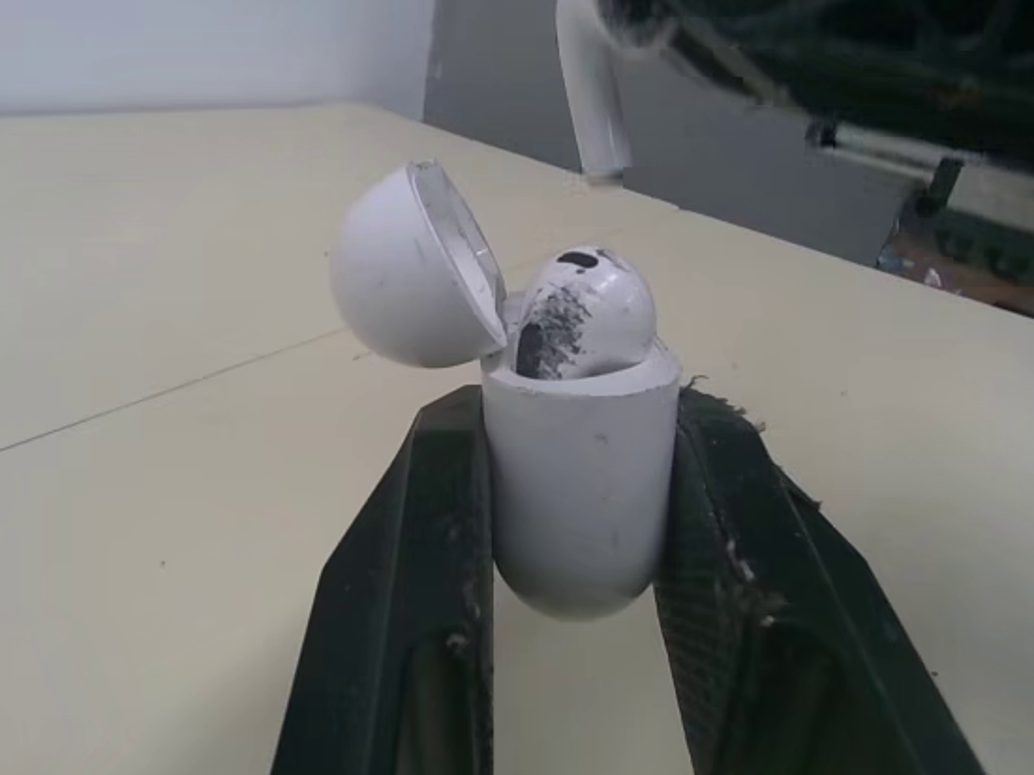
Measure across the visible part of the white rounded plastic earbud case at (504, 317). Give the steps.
True span ≈ 4.8 cm
Endpoints: (409, 163), (657, 564)
Span in the image = √((657 - 409)² + (564 - 163)²) = 471 px
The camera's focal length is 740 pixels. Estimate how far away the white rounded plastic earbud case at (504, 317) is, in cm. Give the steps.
Depth = focal length · true span / span in the image = 740 · 4.8 / 471 = 7.5 cm
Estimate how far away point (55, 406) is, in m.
0.230
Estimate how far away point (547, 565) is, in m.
0.073
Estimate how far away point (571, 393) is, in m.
0.069
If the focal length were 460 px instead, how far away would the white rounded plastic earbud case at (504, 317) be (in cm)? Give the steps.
Depth = focal length · true span / span in the image = 460 · 4.8 / 471 = 4.7 cm
